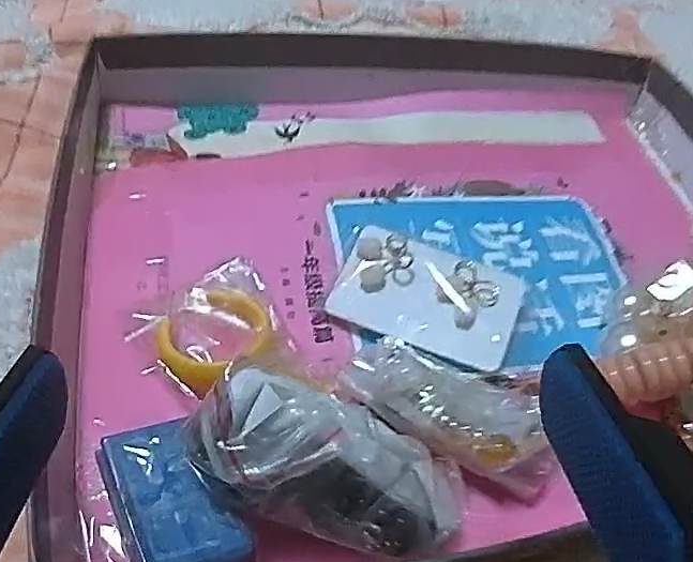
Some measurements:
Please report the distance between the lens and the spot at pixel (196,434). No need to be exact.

6 inches

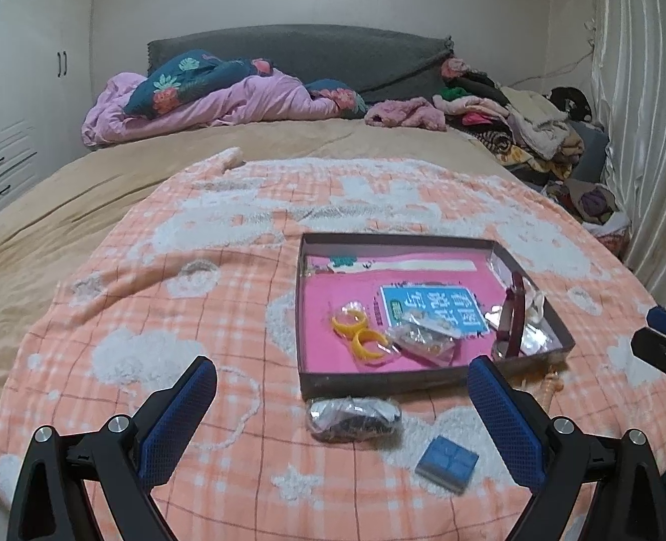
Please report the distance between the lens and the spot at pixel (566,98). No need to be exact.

56 inches

